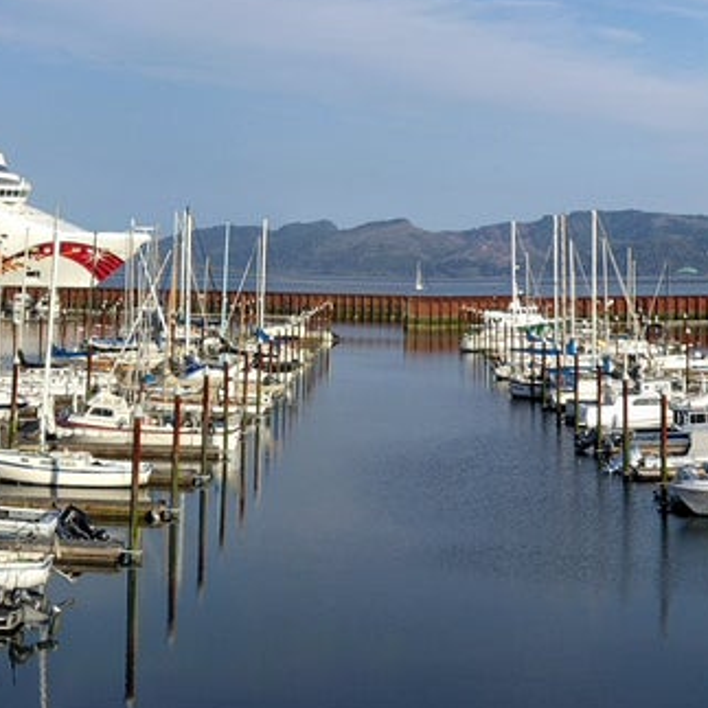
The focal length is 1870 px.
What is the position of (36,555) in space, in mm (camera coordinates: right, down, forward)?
(-4285, 2717, 25192)

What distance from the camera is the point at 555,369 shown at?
189ft

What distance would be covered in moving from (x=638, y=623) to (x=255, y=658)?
19.0ft

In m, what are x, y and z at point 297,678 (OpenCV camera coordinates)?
(-0.69, 3.92, 22.49)

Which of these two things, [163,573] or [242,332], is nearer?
[163,573]

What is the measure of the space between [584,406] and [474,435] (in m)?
3.03

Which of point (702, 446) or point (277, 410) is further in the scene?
point (277, 410)

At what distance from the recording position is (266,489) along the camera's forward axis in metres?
38.6

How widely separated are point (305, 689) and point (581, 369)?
126ft

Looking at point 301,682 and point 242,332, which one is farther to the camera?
point 242,332

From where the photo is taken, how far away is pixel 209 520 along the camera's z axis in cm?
3398

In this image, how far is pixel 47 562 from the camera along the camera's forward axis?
82.7 feet

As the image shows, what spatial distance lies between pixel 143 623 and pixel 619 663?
6365mm

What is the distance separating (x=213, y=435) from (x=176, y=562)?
12.9m

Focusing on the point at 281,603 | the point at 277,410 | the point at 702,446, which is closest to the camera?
the point at 281,603

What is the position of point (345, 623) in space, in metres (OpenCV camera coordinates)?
(-0.12, 3.74, 25.83)

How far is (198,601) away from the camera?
88.1 feet

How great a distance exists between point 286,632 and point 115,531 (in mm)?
7155

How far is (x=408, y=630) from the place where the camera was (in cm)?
2539

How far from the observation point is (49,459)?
33868 millimetres

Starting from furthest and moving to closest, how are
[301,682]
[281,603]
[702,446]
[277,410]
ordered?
1. [277,410]
2. [702,446]
3. [281,603]
4. [301,682]

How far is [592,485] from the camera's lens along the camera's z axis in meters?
38.9

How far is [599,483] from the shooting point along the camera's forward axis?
39123mm
